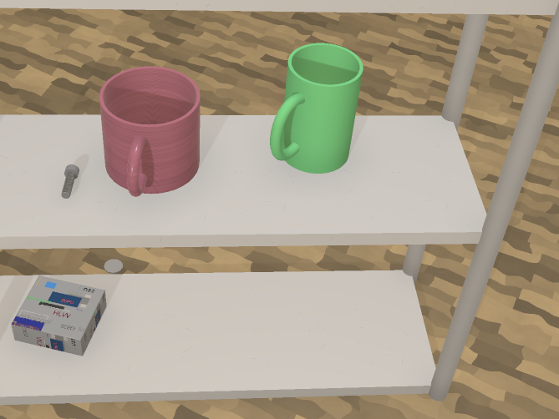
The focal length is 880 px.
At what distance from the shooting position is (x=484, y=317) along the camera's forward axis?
40.95 inches

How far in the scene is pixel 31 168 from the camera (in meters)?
0.80

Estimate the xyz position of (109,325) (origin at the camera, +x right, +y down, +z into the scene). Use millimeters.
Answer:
(-189, 130, 972)

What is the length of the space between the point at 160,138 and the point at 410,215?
23.4 cm

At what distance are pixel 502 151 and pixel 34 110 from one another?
67.6 centimetres

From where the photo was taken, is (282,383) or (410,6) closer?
(410,6)

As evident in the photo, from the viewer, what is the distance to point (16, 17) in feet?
4.69

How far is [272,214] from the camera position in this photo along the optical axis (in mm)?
779

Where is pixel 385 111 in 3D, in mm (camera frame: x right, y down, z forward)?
(159, -147, 1315)

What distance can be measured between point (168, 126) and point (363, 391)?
383 millimetres

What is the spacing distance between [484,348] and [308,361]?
20.8cm

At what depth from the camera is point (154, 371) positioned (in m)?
0.93

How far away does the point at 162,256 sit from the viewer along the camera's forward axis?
107.2 cm

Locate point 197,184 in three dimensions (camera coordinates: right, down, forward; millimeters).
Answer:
(-75, -23, 800)

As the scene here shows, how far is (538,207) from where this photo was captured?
3.891 feet

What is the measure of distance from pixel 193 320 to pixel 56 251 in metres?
0.21

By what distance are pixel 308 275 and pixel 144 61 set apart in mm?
507

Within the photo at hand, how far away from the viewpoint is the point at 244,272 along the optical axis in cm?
104.3

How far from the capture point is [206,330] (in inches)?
38.45
